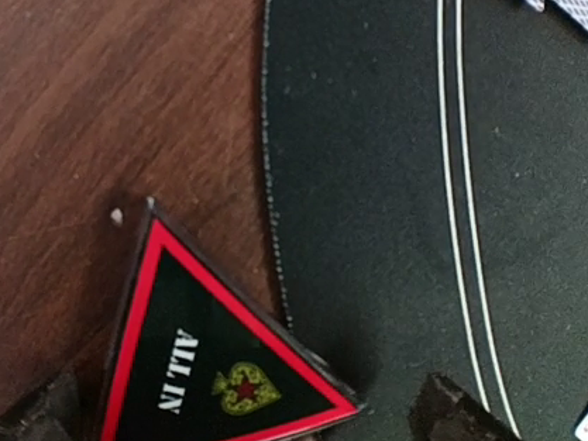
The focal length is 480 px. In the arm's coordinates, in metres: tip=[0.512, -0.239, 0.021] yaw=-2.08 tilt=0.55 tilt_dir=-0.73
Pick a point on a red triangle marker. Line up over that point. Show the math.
Red triangle marker: pixel (213, 379)
Spot straight below the gripper: (249, 403)
Offset right in the picture ≈ -0.008 m
Offset up in the picture ≈ 0.007 m
Picture right, in the arm's axes = (cos(yaw), sin(yaw)) = (cos(-2.08), sin(-2.08)) = (-0.487, -0.873)
Picture up, in the arm's axes = (-sin(yaw), cos(yaw)) = (0.873, -0.487)
Move = offset right * picture right + offset up * picture up = -0.008 * (-0.487, -0.873) + 0.007 * (0.873, -0.487) = (0.010, 0.004) m
New position = tip + move = (0.512, -0.239) + (0.010, 0.004) = (0.522, -0.235) m
Distance to move = sqrt(0.010^2 + 0.004^2) = 0.011 m
Already lined up (within 0.02 m)? 0.011 < 0.02, so yes
